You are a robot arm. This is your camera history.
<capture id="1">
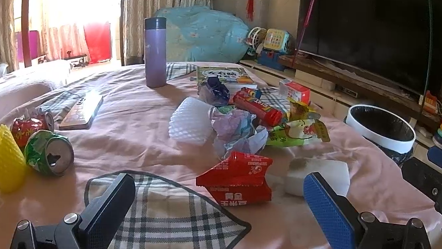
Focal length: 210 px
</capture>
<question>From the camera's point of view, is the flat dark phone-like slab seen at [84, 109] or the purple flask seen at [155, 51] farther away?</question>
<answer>The purple flask</answer>
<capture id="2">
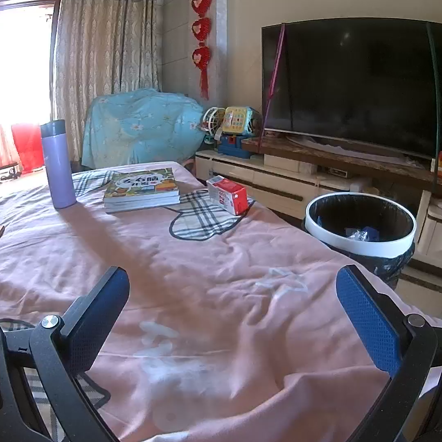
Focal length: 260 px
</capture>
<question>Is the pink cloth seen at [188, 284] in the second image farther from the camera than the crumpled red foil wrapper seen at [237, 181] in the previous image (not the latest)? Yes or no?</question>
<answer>Yes</answer>
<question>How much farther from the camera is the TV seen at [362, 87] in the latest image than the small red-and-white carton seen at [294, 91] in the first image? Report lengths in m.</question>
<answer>0.63 m</answer>
